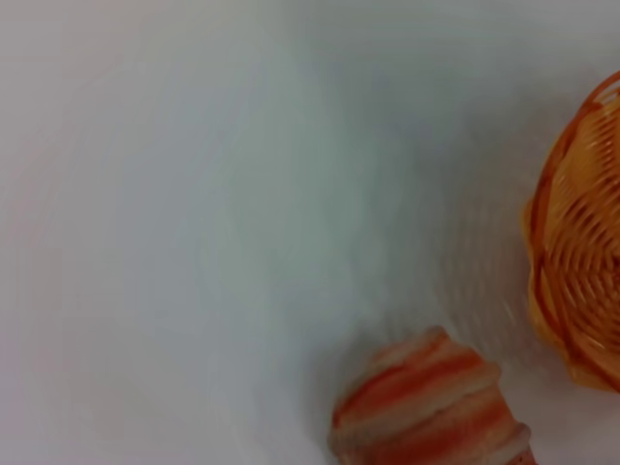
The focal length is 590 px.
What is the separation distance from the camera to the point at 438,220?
240 mm

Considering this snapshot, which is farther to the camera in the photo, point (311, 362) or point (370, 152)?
point (370, 152)

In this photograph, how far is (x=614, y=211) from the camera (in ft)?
0.79

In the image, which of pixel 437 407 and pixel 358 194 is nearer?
pixel 437 407

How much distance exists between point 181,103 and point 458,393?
148 mm

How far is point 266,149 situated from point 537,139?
0.395 ft

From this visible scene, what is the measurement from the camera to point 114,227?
21.4 centimetres

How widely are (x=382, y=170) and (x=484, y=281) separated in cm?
6.0

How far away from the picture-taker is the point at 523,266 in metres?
0.24

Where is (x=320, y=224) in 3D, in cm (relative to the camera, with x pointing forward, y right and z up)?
(23.0, 0.7, 0.4)

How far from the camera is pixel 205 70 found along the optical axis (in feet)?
0.79

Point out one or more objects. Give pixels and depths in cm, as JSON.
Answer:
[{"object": "bread", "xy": [426, 412], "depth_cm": 17.7}]

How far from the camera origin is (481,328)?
0.23 meters

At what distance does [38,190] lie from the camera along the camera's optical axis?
21.2cm

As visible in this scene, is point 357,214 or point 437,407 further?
point 357,214

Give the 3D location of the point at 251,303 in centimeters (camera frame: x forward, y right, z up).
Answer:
(21.5, -1.9, -2.5)

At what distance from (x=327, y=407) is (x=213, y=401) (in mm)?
40

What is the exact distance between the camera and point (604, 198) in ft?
0.80
